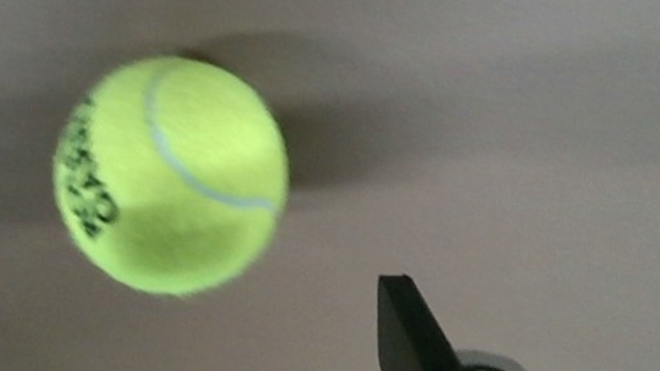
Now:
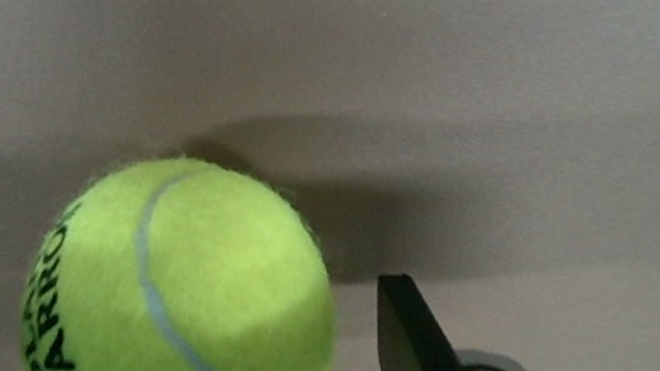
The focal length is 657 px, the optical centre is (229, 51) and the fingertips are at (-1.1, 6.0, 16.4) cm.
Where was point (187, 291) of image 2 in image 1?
[182, 132]
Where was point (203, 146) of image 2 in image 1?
[195, 55]
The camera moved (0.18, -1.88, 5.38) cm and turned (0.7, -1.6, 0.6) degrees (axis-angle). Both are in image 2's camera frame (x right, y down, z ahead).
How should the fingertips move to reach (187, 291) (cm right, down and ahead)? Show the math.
Same point in image 1: (182, 132)
Lens distortion: small
Corrected for the turn = (182, 132) rotated by (-0.7, 1.6, -0.6) degrees = (201, 140)
Parallax in y = 140 - 291 = -151 px
Pixels from centre = 140 - 51 = 89 px
Depth = (focal length * move down - pixels from centre * move ahead) / parallax = (657 * (-1.88) - 89 * 5.38) / (-151) = (-1235.16 - 478.82) / (-151) = -1713.98 / (-151) = 11.4 cm
Right of the camera = (x - centre x) * depth / focal length = (187 - 229) * 11.4 / 657 = -0.7 cm
Down from the camera = (y - centre y) * depth / focal length = (291 - 51) * 11.4 / 657 = 4.2 cm
From the fingertips = (right, down, depth) - fingertips = (-0.7, 4.2, 11.4) - (-1.1, 6.0, 16.4) = (0.4, -1.8, -5.0) cm
Between the fingers? no
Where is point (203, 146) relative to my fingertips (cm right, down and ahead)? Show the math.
Same point in image 1: (195, 55)
Lens distortion: small
Corrected for the turn = (195, 55) rotated by (-0.7, 1.6, -0.6) degrees = (213, 63)
Parallax in y = 63 - 146 = -83 px
Pixels from centre = 63 - 51 = 12 px
Depth = (focal length * move down - pixels from centre * move ahead) / parallax = (657 * (-1.88) - 12 * 5.38) / (-83) = (-1235.16 - 64.56) / (-83) = -1299.72 / (-83) = 15.7 cm
Right of the camera = (x - centre x) * depth / focal length = (203 - 229) * 15.7 / 657 = -0.6 cm
Down from the camera = (y - centre y) * depth / focal length = (146 - 51) * 15.7 / 657 = 2.3 cm
From the fingertips = (right, down, depth) - fingertips = (-0.6, 2.3, 15.7) - (-1.1, 6.0, 16.4) = (0.5, -3.7, -0.7) cm
Between the fingers? no
